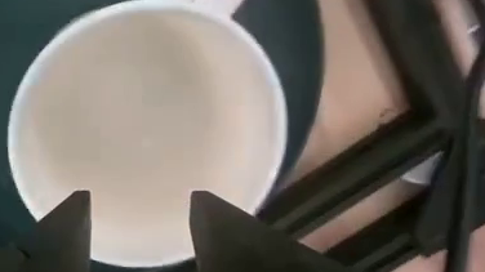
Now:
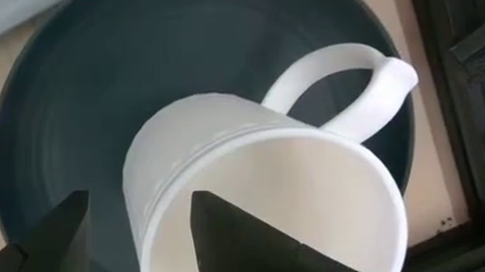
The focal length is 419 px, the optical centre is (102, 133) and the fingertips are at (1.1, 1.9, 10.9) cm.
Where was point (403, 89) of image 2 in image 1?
out of view
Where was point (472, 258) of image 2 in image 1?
[411, 143]
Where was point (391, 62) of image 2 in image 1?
out of view
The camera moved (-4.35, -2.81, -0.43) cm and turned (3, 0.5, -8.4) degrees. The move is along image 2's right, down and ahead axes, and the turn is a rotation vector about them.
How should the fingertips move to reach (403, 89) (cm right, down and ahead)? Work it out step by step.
In image 1: out of view, so can't triangulate
Estimated depth ≈ 13.0 cm
Right of the camera = (x − centre x) × depth ÷ focal length = (403 − 102) × 13.0 ÷ 419 = 9.3 cm
Down from the camera = (y − centre y) × depth ÷ focal length = (89 − 133) × 13.0 ÷ 419 = -1.4 cm
Offset = (right, down, depth) − fingertips = (9.3, -1.4, 13.0) − (1.1, 1.9, 10.9) = (8.2, -3.3, 2.1) cm
Would closing now pinch that exact spot? no
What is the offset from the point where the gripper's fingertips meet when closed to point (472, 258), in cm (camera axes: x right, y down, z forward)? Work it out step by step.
In image 1: (411, 143)
Lens distortion: small
Without the rotation = (411, 143) rotated by (-3, -0.5, 8.4) degrees = (401, 210)
Shift in x = 401 − 472 = -71 px
Pixels from centre = 401 − 102 = 299 px
Depth = (focal length × move right − pixels from centre × move ahead) ÷ shift = (419 × (-4.35) − 299 × (-0.43)) ÷ (-71) = (-1822.65 − (-128.57)) ÷ (-71) = -1694.08 ÷ (-71) = 23.9 cm
Right of the camera ≈ 21.4 cm
Down from the camera ≈ 7.2 cm
Offset = (right, down, depth) − fingertips = (21.4, 7.2, 23.9) − (1.1, 1.9, 10.9) = (20.3, 5.3, 13.0) cm
Would closing now pinch that exact spot? no
